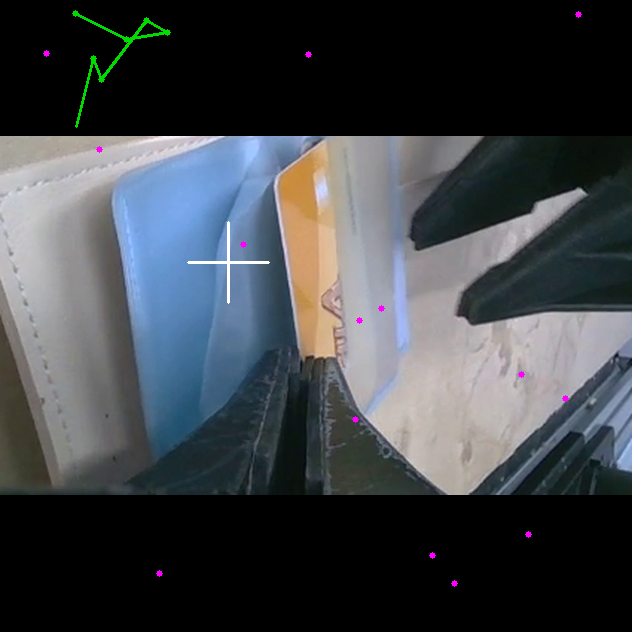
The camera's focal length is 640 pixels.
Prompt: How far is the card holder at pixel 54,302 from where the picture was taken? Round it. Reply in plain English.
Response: The card holder at pixel 54,302 appears at a camera distance of 12 cm.

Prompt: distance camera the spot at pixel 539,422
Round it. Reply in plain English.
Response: The estimated depth of the spot at pixel 539,422 from the camera is 43 cm.

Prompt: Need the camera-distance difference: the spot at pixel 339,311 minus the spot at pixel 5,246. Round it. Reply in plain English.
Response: Along the optical axis, the spot at pixel 339,311 is offset behind the spot at pixel 5,246 by 6 cm.

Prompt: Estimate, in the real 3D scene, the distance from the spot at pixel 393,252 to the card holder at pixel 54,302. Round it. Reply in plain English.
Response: The estimated distance from the card holder at pixel 54,302 to the spot at pixel 393,252 is 12 cm.

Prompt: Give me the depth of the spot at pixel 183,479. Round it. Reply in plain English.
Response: From where the picture was taken, the spot at pixel 183,479 is about 8 cm away.

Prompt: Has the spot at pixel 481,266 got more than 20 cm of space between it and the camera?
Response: Yes.

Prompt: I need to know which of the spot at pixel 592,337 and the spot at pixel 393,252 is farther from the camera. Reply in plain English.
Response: Ranking the spot at pixel 592,337 and the spot at pixel 393,252 by depth, the farther comes out as the spot at pixel 592,337.

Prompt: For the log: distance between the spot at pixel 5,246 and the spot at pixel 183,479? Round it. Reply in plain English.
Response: The distance separating the spot at pixel 5,246 and the spot at pixel 183,479 is roughly 6 cm.

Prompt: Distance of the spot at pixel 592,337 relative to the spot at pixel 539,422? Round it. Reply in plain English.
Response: Measured in 3D, the distance from the spot at pixel 539,422 to the spot at pixel 592,337 is 15 cm.

